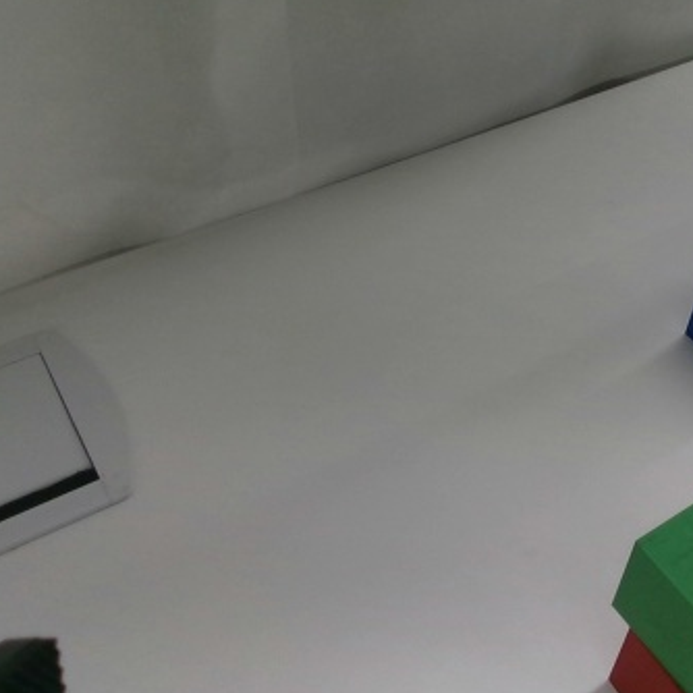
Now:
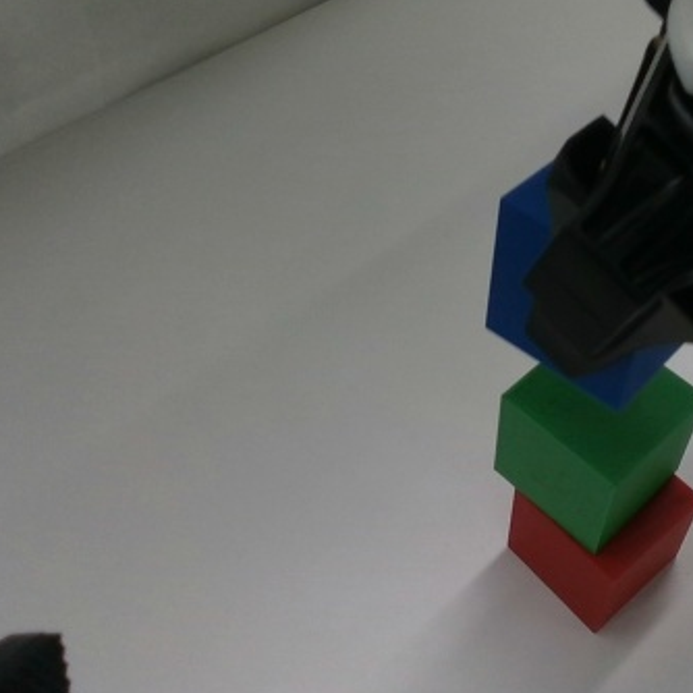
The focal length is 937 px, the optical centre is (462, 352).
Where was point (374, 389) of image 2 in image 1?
[500, 499]
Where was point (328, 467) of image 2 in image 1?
[449, 567]
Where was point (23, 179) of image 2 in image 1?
[214, 251]
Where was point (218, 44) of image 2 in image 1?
[401, 152]
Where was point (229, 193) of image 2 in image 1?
[392, 292]
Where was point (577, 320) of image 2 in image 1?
moved
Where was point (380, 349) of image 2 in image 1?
[511, 462]
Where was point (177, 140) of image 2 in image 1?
[352, 235]
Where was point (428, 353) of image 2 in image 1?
[555, 474]
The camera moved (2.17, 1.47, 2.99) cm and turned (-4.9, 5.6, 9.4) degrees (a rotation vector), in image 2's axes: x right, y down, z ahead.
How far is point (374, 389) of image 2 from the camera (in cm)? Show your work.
Match in image 1: (500, 499)
Lens distortion: small
Corrected for the turn = (500, 499) rotated by (4.9, -5.6, -9.4) degrees = (426, 417)
Disparity in x = 426 − 374 = 52 px
Pixels from centre = 426 − 462 = -36 px
Depth = (focal length × move right − pixels from centre × move ahead) ÷ disparity = (937 × 2.17 − (-36) × 2.99) ÷ 52 = (2033.29 − (-107.64)) ÷ 52 = 2140.93 ÷ 52 = 41.2 cm
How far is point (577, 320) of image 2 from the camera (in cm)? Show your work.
Match in image 1: it moved, so can't triangulate
Depth by eye ≈ 20.3 cm
